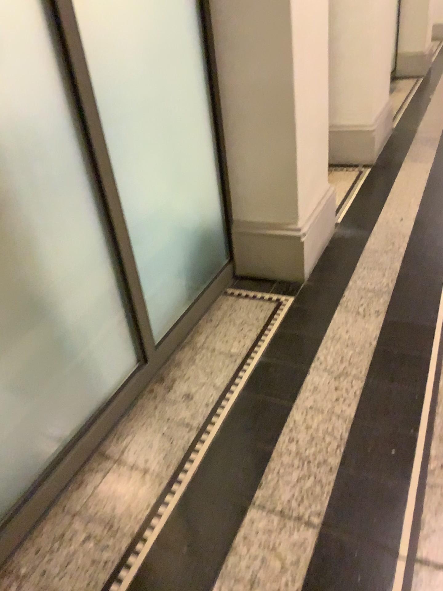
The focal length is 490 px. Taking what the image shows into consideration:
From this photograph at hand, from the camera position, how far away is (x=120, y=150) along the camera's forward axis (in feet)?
5.12

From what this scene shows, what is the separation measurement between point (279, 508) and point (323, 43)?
1904 millimetres

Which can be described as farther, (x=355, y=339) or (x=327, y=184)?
(x=327, y=184)

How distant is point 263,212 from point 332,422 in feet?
3.46

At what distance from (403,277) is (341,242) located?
19.1 inches

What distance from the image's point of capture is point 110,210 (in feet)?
5.10

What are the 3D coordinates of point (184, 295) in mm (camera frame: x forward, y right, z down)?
(2143, -158, 28)

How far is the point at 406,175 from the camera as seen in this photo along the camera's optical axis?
11.6ft

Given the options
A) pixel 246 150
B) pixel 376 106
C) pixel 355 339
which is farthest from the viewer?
pixel 376 106

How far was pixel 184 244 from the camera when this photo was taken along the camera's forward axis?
207 cm

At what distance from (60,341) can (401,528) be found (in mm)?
1079

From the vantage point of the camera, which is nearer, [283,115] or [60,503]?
[60,503]

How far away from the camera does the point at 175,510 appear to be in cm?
141

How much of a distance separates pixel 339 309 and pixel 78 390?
1.20 metres

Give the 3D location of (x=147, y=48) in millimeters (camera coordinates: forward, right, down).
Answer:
(1639, -246, -812)

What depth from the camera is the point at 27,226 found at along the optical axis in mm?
1277

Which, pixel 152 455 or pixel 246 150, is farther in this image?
pixel 246 150

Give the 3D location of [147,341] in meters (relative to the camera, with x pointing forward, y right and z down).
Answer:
(1.85, -0.28, 0.20)

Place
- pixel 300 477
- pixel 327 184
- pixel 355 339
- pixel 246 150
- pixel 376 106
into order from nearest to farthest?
1. pixel 300 477
2. pixel 355 339
3. pixel 246 150
4. pixel 327 184
5. pixel 376 106

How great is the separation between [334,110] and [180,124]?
6.79 feet

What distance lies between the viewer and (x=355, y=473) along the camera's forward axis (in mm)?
1450

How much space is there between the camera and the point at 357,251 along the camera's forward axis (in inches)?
104

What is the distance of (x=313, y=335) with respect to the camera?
2045 mm
